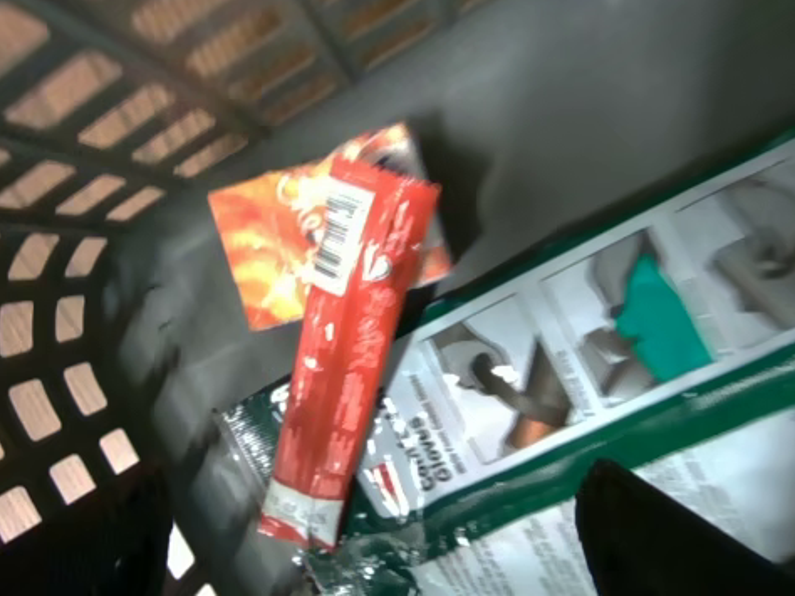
[request] Relative to the gripper's current aim, how far over and up or down is the packet at pixel 381,202?
[reply] 0.3 centimetres right, 2.6 centimetres up
[request] Which way, and how far, should the hand shift sideways to be centered on the barcode?
[reply] 0.7 centimetres left
[request] Depth reading at the barcode?
[reply] roughly 16.3 centimetres
[request] would 12 centimetres of forward travel leave the gripper short of the packet at pixel 381,202
Write 1 for yes and 0 for no.
[reply] 0
